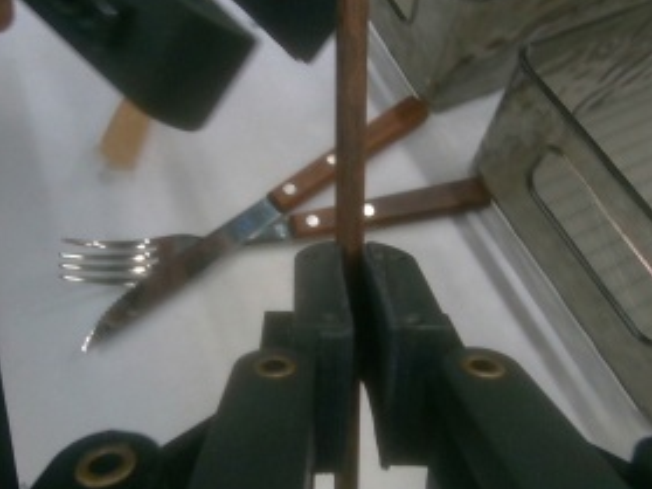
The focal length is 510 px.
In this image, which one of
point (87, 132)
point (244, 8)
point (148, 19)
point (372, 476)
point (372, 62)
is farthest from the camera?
point (372, 62)

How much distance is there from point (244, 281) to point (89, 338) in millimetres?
73

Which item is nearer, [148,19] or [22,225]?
[148,19]

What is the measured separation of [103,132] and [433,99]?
0.584 ft

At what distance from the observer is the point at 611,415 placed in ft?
0.713

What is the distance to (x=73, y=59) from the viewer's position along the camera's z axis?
0.291 m

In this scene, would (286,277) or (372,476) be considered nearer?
(372,476)

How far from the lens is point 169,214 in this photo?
25.2 centimetres

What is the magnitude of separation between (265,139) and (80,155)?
0.098 metres

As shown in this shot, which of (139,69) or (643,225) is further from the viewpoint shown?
(643,225)

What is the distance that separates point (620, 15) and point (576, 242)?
0.305 feet

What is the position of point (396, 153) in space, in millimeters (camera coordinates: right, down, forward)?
(37, -48, 270)

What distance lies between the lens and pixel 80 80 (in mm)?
285

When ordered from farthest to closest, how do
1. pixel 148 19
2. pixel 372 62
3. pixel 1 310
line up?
pixel 372 62, pixel 1 310, pixel 148 19

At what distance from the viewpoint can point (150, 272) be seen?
23.3 centimetres

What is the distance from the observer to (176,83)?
82 mm

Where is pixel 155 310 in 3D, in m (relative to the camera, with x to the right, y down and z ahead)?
(-0.079, 0.030, 0.231)

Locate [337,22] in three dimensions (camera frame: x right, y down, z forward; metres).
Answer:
(0.002, -0.042, 0.096)

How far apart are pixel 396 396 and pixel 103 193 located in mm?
229

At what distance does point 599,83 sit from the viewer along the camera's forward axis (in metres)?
0.255

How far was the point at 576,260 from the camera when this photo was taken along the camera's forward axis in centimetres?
21.6

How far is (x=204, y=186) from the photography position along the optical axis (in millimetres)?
258

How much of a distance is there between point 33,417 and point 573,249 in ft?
0.780
